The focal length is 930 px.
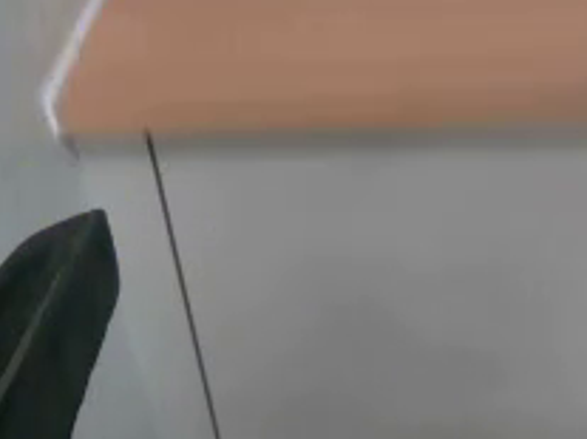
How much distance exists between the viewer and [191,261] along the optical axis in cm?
45.6

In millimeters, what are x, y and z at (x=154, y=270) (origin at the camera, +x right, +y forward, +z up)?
(-67, 462, -26)

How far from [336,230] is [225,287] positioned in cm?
6.7

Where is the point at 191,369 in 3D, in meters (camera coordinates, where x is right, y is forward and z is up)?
(-0.056, 0.516, -0.084)

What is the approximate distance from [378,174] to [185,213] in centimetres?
9.2

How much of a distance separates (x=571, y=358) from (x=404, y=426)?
11.2cm

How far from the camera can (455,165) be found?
1.354 ft

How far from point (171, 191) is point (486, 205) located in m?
0.145

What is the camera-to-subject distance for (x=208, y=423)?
1.817 feet

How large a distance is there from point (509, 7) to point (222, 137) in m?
0.150

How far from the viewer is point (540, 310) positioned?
477 millimetres

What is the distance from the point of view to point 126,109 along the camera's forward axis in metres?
0.388

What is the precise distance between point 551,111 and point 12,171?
0.695 ft

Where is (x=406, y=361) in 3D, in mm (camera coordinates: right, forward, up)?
(63, 509, -79)

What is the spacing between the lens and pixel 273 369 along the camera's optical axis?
51.4 centimetres

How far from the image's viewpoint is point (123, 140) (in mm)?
409

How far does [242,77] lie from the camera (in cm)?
39.5

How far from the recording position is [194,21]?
437 mm
